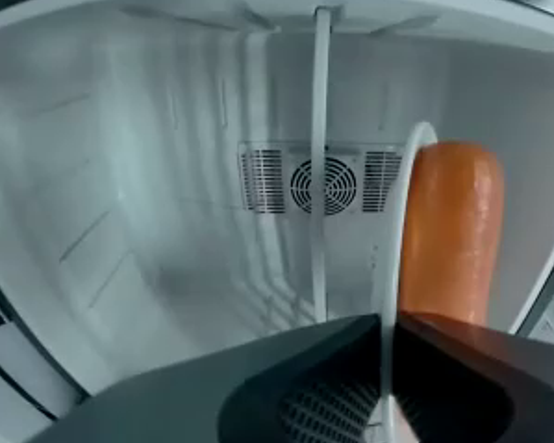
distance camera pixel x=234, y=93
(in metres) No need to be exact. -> Looks like 0.30 metres.
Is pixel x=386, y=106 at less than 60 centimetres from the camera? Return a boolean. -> True
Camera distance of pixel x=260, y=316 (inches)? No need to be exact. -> 16 inches or so.
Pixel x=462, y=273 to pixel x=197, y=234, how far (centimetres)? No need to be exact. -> Close to 36 centimetres.
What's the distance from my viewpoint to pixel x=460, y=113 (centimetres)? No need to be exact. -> 22 centimetres or so.
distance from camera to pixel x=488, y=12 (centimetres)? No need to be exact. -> I'd estimate 7 centimetres.
